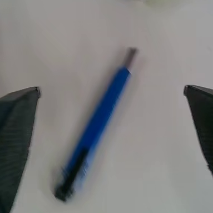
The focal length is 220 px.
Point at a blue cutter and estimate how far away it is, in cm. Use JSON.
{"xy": [95, 125], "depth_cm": 17.3}
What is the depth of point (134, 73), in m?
0.21
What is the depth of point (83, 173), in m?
0.16
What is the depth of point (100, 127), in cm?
17.2
